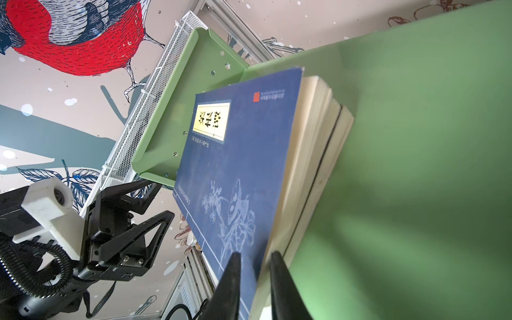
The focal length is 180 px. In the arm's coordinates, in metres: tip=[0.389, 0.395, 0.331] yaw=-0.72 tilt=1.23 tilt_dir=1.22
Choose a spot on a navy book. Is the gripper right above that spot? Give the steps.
Navy book: at (228, 186)
Spot straight below the gripper: (256, 260)
Error right in the image ≈ -0.022 m
Error up in the image ≈ 0.046 m
Image right, in the arm's axes = (cos(yaw), sin(yaw)) = (cos(-0.72), sin(-0.72)) = (0.752, -0.659)
Image up, in the arm's axes = (-sin(yaw), cos(yaw)) = (0.659, 0.752)
Move = error right * image right + error up * image up = -0.022 * (0.752, -0.659) + 0.046 * (0.659, 0.752) = (0.014, 0.049) m
Target = tip + move = (0.389, 0.395) + (0.014, 0.049) = (0.403, 0.444) m
Length of the move = sqrt(0.014^2 + 0.049^2) = 0.051 m
Lined up (within 0.02 m)? 0.051 >= 0.02, so no
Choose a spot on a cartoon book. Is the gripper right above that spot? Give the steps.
Cartoon book: at (269, 129)
Spot straight below the gripper: (256, 260)
Error right in the image ≈ 0.029 m
Error up in the image ≈ 0.058 m
Image right, in the arm's axes = (cos(yaw), sin(yaw)) = (cos(-0.72), sin(-0.72)) = (0.752, -0.659)
Image up, in the arm's axes = (-sin(yaw), cos(yaw)) = (0.659, 0.752)
Move = error right * image right + error up * image up = 0.029 * (0.752, -0.659) + 0.058 * (0.659, 0.752) = (0.060, 0.025) m
Target = tip + move = (0.389, 0.395) + (0.060, 0.025) = (0.449, 0.420) m
Length of the move = sqrt(0.060^2 + 0.025^2) = 0.065 m
Lined up (within 0.02 m)? 0.065 >= 0.02, so no
